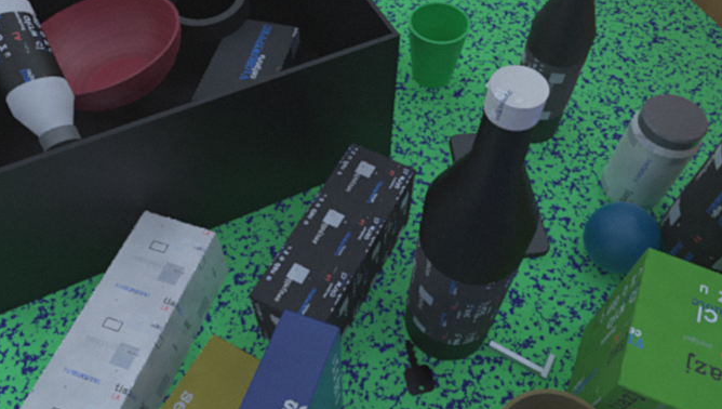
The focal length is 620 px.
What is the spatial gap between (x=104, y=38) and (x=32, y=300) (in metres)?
0.279

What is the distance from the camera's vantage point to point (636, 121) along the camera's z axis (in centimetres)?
57.2

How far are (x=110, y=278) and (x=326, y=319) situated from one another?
0.595 ft

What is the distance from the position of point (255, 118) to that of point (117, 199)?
0.435 ft

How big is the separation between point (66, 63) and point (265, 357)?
43.1 centimetres

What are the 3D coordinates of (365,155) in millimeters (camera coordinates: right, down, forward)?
(4, -44, 557)

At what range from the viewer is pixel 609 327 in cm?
46.5

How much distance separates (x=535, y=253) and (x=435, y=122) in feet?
0.621

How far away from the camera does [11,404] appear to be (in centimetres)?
52.3

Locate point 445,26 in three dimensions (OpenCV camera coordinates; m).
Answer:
(0.097, -0.204, 0.707)

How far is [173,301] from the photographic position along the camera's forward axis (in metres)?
0.496

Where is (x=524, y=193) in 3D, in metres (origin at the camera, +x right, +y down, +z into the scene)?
(0.099, -0.007, 0.374)

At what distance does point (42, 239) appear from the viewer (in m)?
0.515

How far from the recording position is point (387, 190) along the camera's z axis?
21.12 inches

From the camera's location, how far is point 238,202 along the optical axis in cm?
60.2

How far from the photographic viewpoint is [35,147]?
66.5 cm

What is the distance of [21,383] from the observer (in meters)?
0.532
